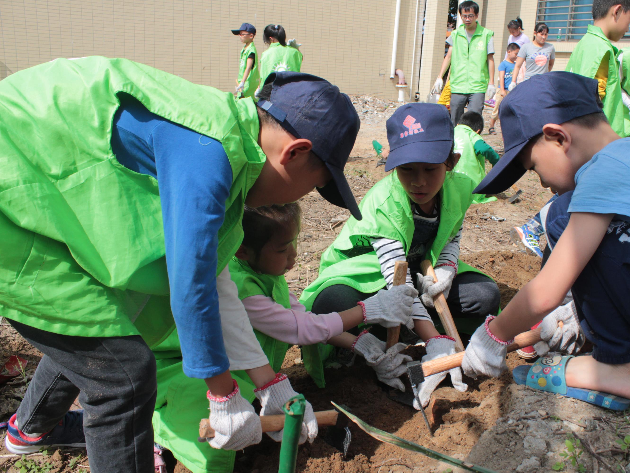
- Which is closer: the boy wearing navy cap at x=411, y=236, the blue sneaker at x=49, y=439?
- the blue sneaker
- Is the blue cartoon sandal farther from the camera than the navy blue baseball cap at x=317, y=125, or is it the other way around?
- the blue cartoon sandal
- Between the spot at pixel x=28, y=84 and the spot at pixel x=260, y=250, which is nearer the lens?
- the spot at pixel x=28, y=84
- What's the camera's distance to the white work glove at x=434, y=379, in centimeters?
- 136cm
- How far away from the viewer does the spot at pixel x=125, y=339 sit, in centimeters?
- 93cm
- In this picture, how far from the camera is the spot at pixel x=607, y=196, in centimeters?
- 101cm
